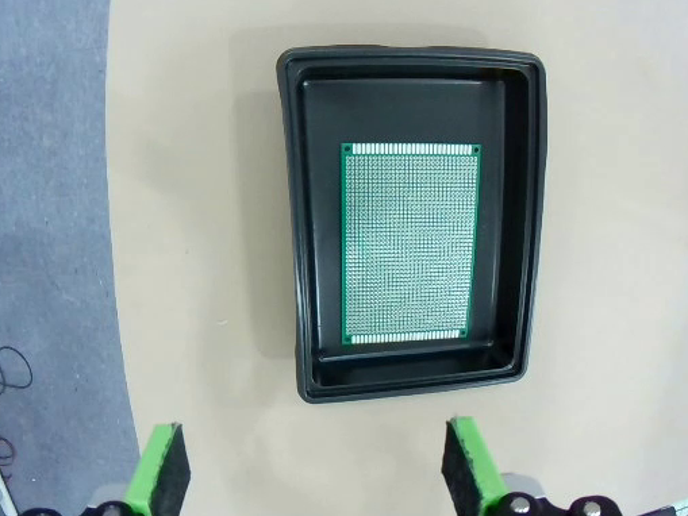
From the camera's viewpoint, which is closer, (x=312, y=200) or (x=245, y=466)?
(x=312, y=200)

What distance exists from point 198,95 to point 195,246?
0.084m

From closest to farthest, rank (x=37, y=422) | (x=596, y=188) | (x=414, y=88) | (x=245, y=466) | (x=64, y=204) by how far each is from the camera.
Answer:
(x=414, y=88) < (x=596, y=188) < (x=245, y=466) < (x=64, y=204) < (x=37, y=422)

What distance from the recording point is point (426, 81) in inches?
9.82

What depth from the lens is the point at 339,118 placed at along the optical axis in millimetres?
251

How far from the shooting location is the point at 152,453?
118 mm

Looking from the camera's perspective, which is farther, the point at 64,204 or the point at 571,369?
the point at 64,204

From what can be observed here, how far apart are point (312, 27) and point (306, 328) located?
159mm

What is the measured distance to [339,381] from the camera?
0.274 m

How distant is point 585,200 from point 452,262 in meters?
0.099

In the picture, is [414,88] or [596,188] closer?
[414,88]

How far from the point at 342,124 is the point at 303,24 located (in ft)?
0.191

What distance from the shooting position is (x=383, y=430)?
317 millimetres

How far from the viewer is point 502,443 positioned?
1.095 feet

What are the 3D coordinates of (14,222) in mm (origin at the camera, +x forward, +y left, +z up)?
(1060, 852, 103)

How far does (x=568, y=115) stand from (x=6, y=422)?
1.667 metres

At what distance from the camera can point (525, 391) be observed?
0.322 metres

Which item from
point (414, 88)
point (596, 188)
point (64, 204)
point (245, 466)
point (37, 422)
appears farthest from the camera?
point (37, 422)

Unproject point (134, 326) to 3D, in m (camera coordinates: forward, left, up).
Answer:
(0.274, 0.126, -0.041)

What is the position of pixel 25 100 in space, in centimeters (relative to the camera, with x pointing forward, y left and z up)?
(97.4, 77.6, 40.0)

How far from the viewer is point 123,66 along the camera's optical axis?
0.757ft

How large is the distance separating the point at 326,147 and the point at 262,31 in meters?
0.072

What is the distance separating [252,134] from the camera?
0.823 feet
